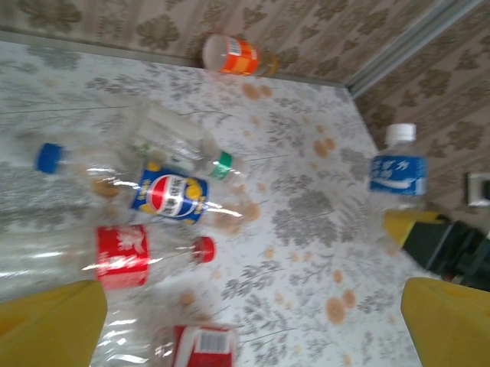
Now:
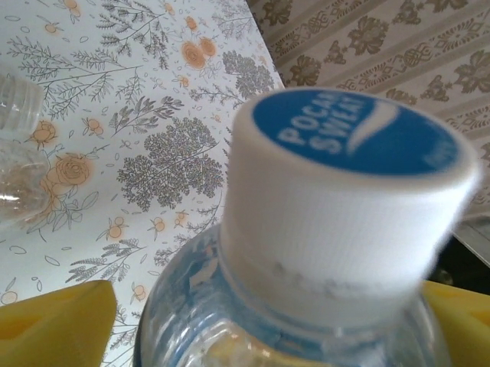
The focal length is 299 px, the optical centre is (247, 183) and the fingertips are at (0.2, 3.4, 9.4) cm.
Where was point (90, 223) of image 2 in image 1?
[256, 245]
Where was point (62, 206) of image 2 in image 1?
[243, 231]
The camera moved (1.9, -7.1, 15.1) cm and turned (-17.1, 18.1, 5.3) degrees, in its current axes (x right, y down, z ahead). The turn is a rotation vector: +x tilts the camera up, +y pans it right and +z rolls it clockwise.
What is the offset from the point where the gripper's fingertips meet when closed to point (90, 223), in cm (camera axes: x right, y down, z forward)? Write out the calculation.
Same point in image 1: (256, 245)
Lens distortion: small
Without the rotation = (256, 245) rotated by (17.1, -18.1, -5.3) degrees = (161, 158)
Disparity in x = 161 − 90 = 71 px
Pixels from centre = 161 − 247 = -86 px
Depth = (focal length × move right − pixels from centre × move ahead) ÷ disparity = (299 × 1.9 − (-86) × 15.1) ÷ 71 = (568.1 − (-1298.6)) ÷ 71 = 1866.7 ÷ 71 = 26.3 cm
Right of the camera = (x − centre x) × depth ÷ focal length = (90 − 247) × 26.3 ÷ 299 = -13.8 cm
Down from the camera = (y − centre y) × depth ÷ focal length = (223 − 183) × 26.3 ÷ 299 = 3.5 cm
From the fingertips = (right, down, depth) − fingertips = (-13.8, 3.5, 26.3) − (0.2, 3.4, 9.4) = (-14.0, 0.1, 16.9) cm
Between the fingers? no
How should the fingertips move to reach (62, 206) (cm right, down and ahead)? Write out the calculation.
Same point in image 1: (243, 231)
Lens distortion: small
Without the rotation = (243, 231) rotated by (17.1, -18.1, -5.3) degrees = (145, 145)
Disparity in x = 145 − 62 = 83 px
Pixels from centre = 145 − 247 = -102 px
Depth = (focal length × move right − pixels from centre × move ahead) ÷ disparity = (299 × 1.9 − (-102) × 15.1) ÷ 83 = (568.1 − (-1540.2)) ÷ 83 = 2108.3 ÷ 83 = 25.4 cm
Right of the camera ≈ -15.9 cm
Down from the camera ≈ 1.9 cm
From the fingertips = (right, down, depth) − fingertips = (-15.9, 1.9, 25.4) − (0.2, 3.4, 9.4) = (-16.1, -1.5, 16.0) cm
Between the fingers? no
